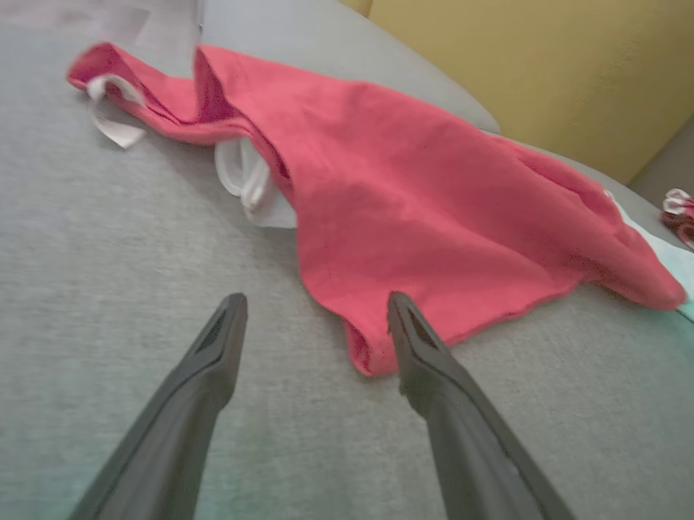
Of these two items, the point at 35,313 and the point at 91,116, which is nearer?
the point at 35,313

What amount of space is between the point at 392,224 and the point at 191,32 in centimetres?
205.1

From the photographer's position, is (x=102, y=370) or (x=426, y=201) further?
(x=426, y=201)

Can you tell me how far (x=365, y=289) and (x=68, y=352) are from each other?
109 mm

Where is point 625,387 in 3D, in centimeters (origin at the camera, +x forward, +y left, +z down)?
(18.4, -14.2, 6.5)

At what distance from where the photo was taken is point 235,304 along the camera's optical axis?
0.096 meters

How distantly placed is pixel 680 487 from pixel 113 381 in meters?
0.234

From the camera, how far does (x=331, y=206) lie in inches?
5.45

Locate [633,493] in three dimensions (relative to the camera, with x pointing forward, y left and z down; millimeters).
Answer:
(144, -118, 96)

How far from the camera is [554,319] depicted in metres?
0.201

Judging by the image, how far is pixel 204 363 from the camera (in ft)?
0.250

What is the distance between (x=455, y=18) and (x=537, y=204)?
1.014m

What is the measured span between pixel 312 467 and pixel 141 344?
0.068 metres

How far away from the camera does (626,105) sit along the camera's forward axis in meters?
0.681

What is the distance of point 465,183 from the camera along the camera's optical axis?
18.1 centimetres

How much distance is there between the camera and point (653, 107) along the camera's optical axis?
0.706 metres

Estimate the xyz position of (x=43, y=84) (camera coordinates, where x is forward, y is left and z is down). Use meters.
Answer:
(0.191, 0.178, -0.104)

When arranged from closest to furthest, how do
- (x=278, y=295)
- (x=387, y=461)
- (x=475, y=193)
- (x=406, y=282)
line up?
(x=387, y=461)
(x=278, y=295)
(x=406, y=282)
(x=475, y=193)

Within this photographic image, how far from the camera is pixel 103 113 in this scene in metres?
0.186

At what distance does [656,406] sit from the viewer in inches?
7.21

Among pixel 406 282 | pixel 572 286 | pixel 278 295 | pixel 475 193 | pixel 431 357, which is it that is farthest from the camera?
pixel 572 286

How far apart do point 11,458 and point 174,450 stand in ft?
0.204
